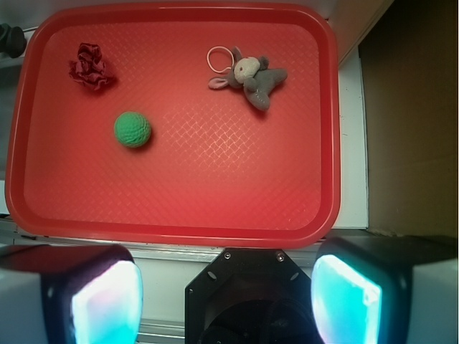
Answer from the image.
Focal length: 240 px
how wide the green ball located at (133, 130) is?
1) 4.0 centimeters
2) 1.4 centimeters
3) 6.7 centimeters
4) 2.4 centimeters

1

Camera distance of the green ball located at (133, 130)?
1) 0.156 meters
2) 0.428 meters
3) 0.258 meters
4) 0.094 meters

3

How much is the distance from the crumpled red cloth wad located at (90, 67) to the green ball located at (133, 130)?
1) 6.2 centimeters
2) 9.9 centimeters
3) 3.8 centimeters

2

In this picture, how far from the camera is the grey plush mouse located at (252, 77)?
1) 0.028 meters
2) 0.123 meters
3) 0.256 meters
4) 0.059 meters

3

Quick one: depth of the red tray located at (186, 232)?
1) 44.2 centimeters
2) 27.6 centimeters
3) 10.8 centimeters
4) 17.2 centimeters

2

